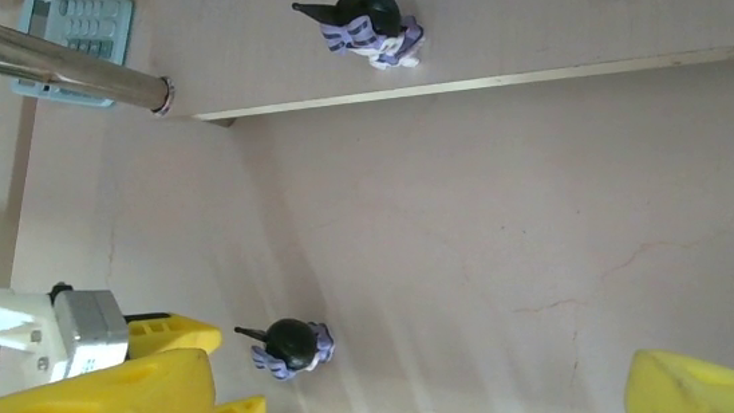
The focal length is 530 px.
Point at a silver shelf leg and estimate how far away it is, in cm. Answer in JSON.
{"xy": [18, 54], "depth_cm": 31.5}
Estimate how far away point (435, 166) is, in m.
0.353
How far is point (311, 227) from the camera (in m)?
0.401
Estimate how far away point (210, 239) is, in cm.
45.6
